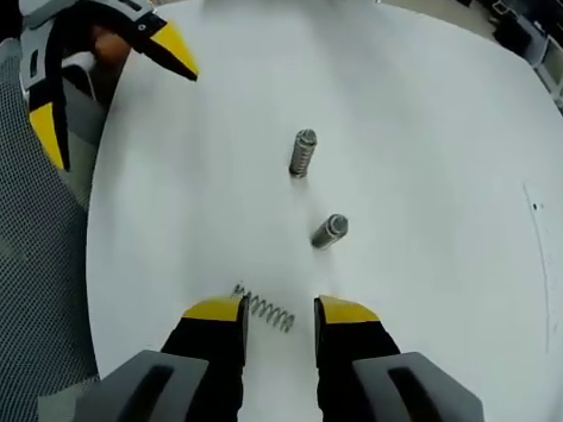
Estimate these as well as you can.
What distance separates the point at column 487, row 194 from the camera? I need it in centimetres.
About 24.0cm.
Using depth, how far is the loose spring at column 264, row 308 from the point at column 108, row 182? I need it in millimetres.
About 190mm.
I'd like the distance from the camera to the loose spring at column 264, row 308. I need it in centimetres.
About 18.7cm.
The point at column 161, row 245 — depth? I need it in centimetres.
About 19.5cm.
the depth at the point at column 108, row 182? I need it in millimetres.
About 207mm.
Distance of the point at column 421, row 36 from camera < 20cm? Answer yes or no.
No.
